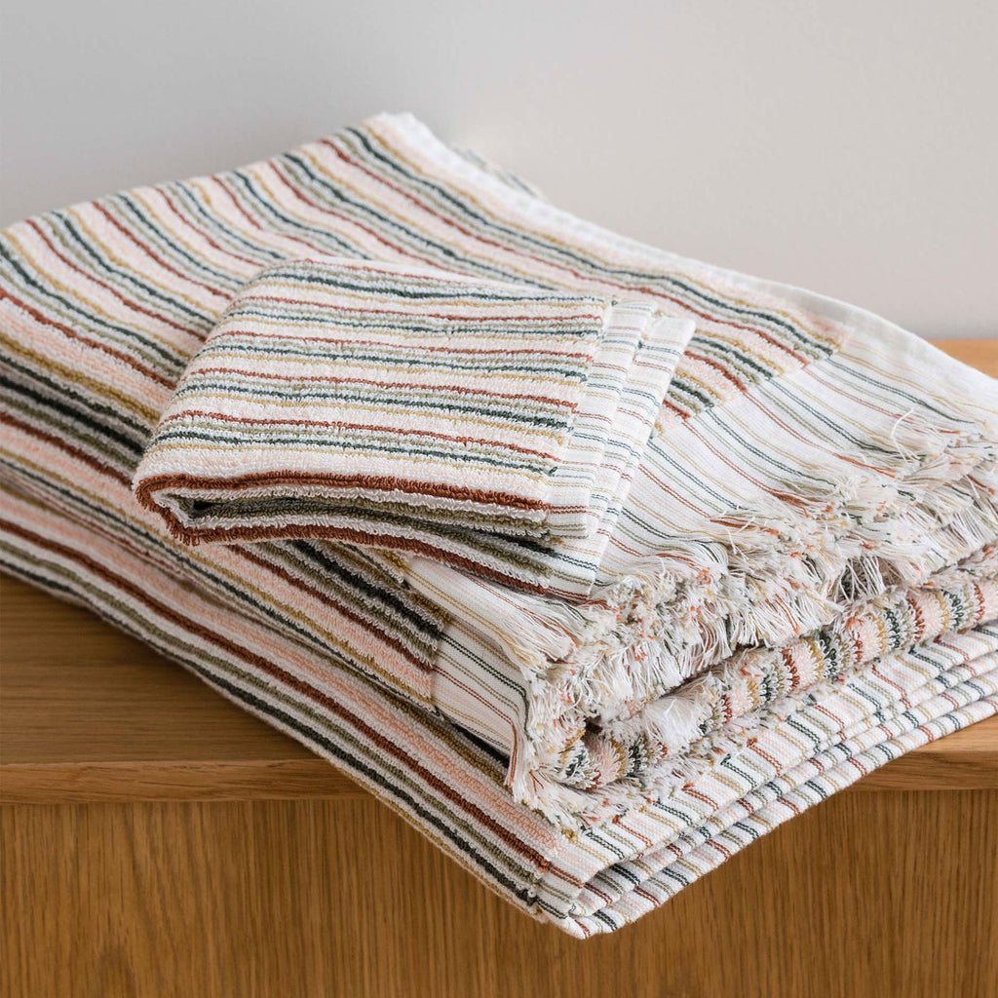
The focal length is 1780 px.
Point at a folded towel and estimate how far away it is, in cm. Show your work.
Position in the image: (411, 415)
Endpoints: (160, 423), (659, 403)
Size in pixels = √((659 − 160)² + (423 − 403)²) = 499 px
Real size ≈ 16.0 cm
Depth = focal length × real size ÷ size in pixels = 1780 × 16.0 ÷ 499 = 57.1 cm
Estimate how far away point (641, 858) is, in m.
0.58
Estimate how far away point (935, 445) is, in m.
0.60
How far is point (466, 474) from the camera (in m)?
0.54
